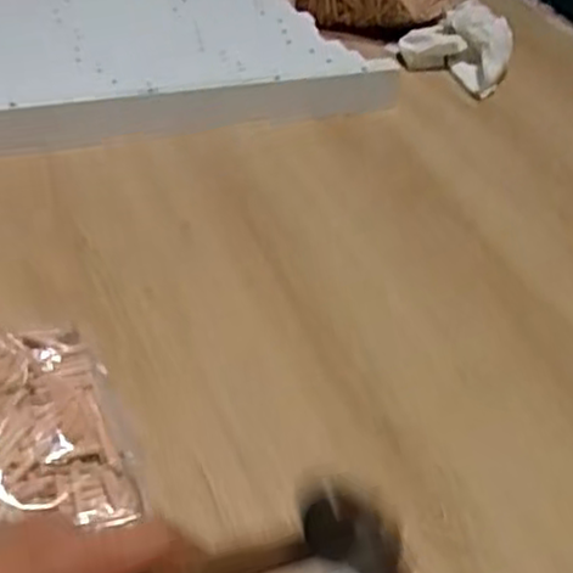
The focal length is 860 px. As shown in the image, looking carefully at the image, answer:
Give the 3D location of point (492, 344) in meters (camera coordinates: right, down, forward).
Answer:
(0.156, 0.045, 0.650)

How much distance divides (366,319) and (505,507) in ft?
0.630

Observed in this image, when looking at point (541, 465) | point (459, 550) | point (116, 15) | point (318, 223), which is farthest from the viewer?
point (116, 15)

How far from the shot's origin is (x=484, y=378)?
2.036ft

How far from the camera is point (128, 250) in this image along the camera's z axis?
2.290ft

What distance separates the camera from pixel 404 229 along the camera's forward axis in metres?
0.761

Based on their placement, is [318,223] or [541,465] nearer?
[541,465]

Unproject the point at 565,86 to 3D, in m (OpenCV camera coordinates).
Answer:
(0.309, -0.219, 0.978)

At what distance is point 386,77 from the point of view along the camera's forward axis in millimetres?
915

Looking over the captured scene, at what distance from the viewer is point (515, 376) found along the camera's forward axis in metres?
0.626

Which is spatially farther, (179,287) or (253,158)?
(253,158)

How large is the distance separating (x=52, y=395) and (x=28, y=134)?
329mm

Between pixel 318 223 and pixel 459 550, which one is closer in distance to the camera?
pixel 459 550

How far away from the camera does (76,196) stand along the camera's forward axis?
0.722 meters

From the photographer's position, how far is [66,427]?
1.800 ft

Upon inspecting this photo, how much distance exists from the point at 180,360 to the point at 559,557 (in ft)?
0.959

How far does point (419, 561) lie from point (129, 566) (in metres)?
0.239

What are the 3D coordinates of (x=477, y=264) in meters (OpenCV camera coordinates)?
(0.161, -0.018, 0.730)

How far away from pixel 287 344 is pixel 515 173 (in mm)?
343

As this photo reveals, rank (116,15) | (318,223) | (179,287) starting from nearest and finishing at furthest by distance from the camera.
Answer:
1. (179,287)
2. (318,223)
3. (116,15)

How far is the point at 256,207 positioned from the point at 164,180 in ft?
0.272

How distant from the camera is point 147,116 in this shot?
2.747 feet

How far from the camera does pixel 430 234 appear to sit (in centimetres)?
75.8
